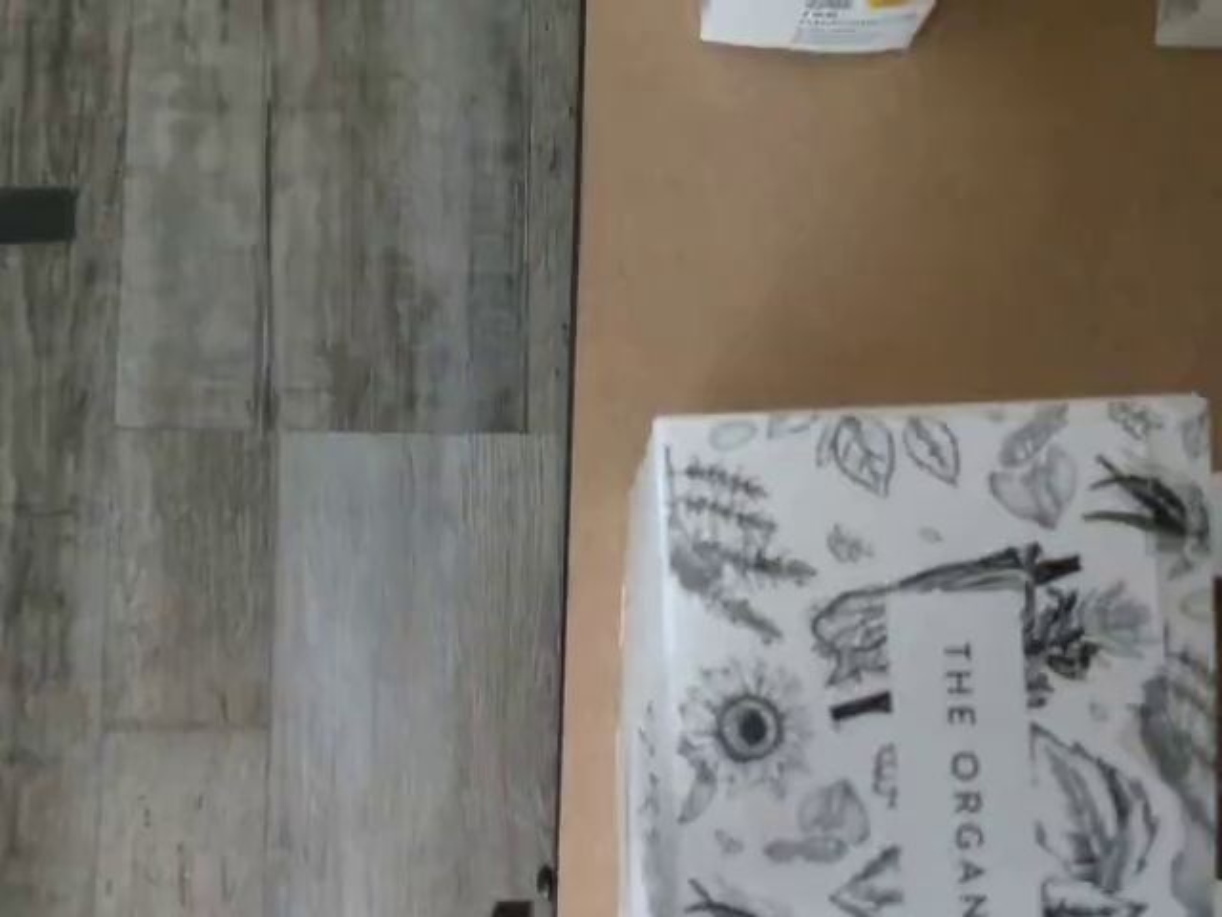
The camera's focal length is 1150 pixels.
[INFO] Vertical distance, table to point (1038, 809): 18.6 cm.
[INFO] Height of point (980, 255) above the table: 0.0 cm.
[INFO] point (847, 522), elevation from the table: 18.3 cm.
